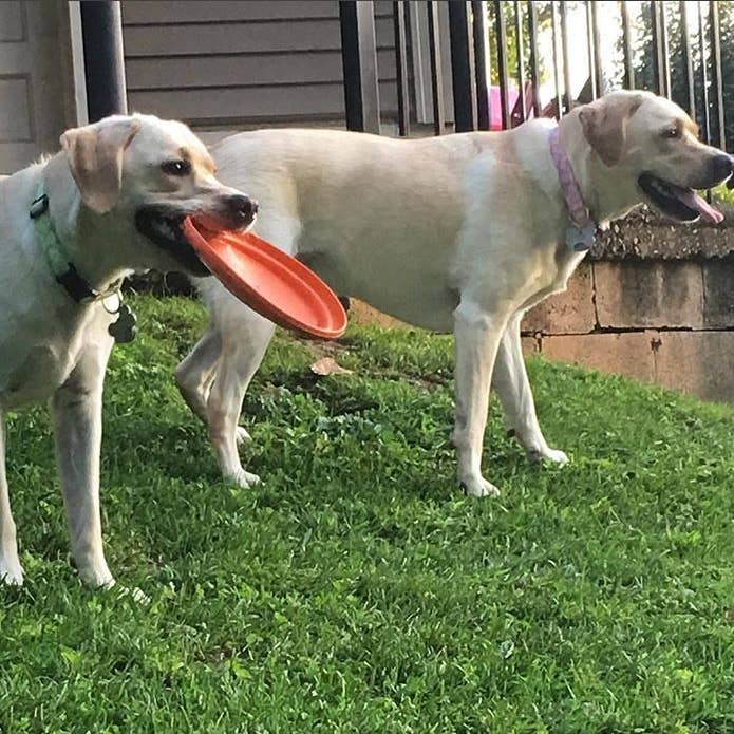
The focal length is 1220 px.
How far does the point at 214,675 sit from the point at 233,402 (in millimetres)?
1910

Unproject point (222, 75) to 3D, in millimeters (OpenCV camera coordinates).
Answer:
(-1205, -2428, 10125)

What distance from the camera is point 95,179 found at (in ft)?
9.93

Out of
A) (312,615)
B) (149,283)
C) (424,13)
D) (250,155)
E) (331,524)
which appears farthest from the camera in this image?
(424,13)

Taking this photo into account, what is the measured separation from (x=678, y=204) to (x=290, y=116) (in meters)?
5.50

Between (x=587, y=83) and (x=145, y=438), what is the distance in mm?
5203

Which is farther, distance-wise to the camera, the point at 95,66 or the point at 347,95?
the point at 347,95

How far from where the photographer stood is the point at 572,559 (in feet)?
13.2

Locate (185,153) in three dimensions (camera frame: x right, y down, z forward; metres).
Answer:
(-0.48, -0.56, 3.19)

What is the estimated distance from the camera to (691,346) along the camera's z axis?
7988 millimetres

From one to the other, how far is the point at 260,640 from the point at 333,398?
2.72m

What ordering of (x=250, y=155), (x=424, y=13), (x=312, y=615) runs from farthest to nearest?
1. (x=424, y=13)
2. (x=250, y=155)
3. (x=312, y=615)

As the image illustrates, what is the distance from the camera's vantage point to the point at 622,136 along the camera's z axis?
4.90 meters

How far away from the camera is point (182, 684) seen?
291 cm

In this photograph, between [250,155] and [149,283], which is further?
[149,283]

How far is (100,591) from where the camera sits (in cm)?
339

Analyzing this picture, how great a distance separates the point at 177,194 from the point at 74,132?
0.30 m

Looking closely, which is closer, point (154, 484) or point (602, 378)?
point (154, 484)

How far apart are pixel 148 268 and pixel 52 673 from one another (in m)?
1.08

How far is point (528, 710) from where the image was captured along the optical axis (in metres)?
2.92

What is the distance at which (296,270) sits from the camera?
413cm

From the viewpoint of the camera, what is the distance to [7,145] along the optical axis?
8469 mm

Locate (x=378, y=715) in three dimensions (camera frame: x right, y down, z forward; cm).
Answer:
(3, 81, 282)
